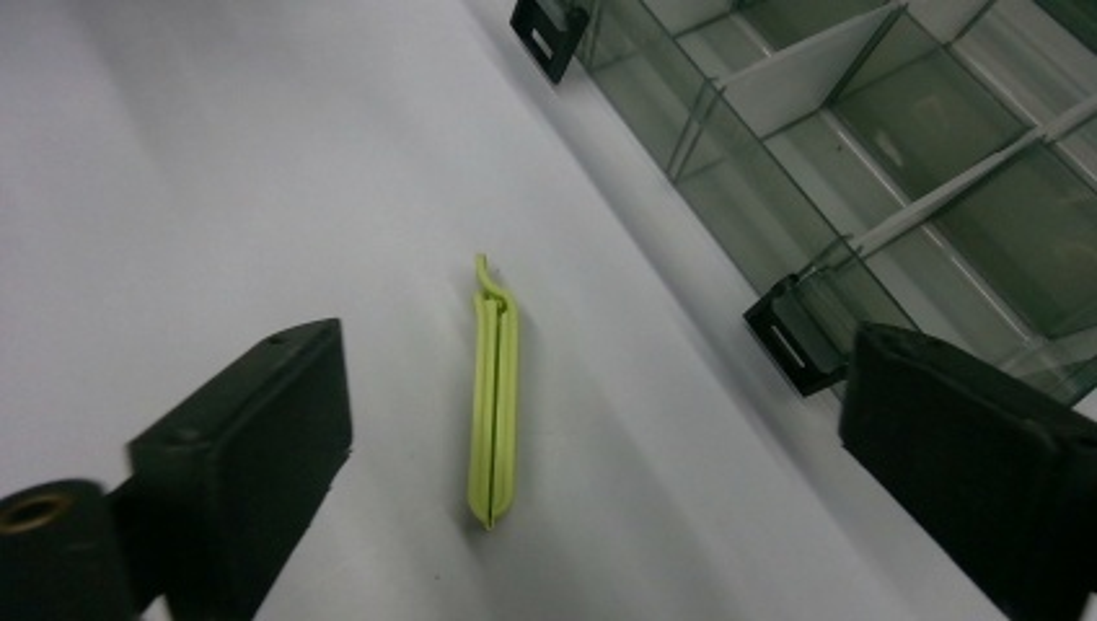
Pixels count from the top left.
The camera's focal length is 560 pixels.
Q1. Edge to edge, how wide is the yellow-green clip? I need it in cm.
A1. 1.0

